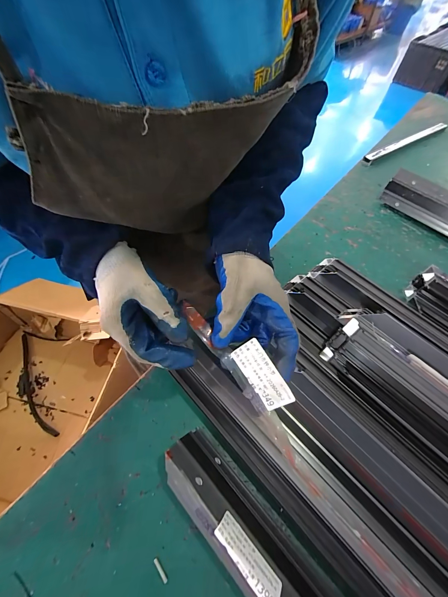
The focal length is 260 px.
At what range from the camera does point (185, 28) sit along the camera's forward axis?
5.98 inches

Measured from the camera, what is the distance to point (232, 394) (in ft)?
0.96

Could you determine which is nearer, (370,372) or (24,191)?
(24,191)

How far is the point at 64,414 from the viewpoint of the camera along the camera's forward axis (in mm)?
1040

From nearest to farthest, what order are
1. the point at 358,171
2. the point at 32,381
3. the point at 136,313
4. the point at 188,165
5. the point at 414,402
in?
1. the point at 188,165
2. the point at 136,313
3. the point at 414,402
4. the point at 358,171
5. the point at 32,381

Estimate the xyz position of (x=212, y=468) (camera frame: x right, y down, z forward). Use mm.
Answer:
(-13, 191, 289)

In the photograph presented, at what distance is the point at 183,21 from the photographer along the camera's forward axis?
150 mm

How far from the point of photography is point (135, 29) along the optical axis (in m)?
0.14

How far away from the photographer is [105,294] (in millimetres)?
242

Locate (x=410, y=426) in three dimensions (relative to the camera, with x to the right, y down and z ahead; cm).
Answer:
(22.4, 15.5, 31.0)

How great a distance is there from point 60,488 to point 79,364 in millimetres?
951

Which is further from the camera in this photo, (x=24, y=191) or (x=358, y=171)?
(x=358, y=171)

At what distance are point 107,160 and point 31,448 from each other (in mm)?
1183

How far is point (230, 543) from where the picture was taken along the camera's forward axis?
22.7 centimetres

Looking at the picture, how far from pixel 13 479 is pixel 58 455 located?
140 millimetres

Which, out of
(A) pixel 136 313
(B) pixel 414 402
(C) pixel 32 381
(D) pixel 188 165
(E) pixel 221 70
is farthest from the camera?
(C) pixel 32 381

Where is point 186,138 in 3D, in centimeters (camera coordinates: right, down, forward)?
(-2.7, -11.3, 18.1)

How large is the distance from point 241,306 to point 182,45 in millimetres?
188

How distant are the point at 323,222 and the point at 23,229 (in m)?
0.54

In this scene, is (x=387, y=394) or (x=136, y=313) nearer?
(x=136, y=313)

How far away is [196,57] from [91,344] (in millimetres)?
1236

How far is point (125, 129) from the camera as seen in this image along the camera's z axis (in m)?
0.17

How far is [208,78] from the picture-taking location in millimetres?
174
